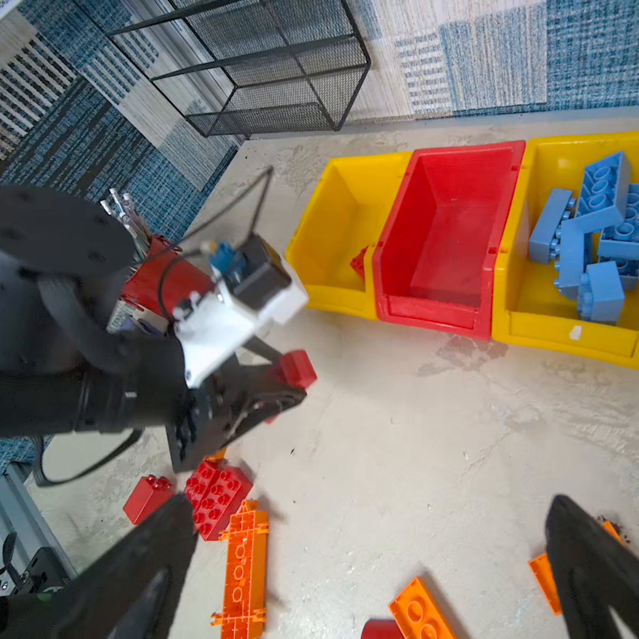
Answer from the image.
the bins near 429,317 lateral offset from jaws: right: 6 centimetres
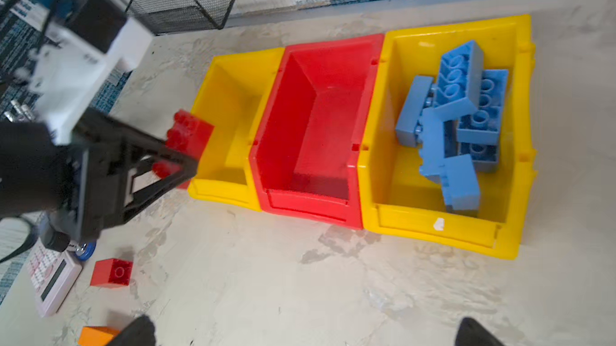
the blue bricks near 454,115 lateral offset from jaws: right: 13 centimetres
